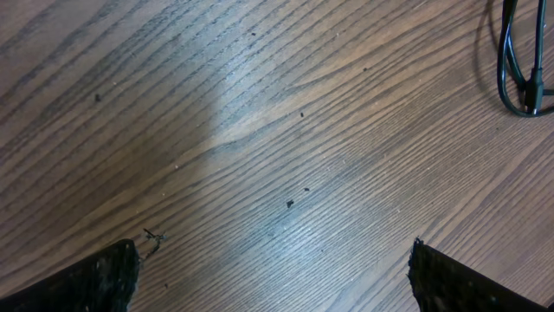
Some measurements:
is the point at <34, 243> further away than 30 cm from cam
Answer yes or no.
No
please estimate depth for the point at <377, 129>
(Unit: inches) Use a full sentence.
The point at <377, 129> lies at roughly 8.3 in from the camera.
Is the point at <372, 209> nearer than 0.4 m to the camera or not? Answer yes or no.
Yes
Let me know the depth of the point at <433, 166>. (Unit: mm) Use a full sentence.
The point at <433, 166> sits 233 mm from the camera.
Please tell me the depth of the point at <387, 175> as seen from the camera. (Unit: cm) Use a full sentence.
Measured from the camera, the point at <387, 175> is 22.2 cm away.
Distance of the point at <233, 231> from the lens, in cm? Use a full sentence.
Relative to the camera, the point at <233, 231> sits at a depth of 19.6 cm.
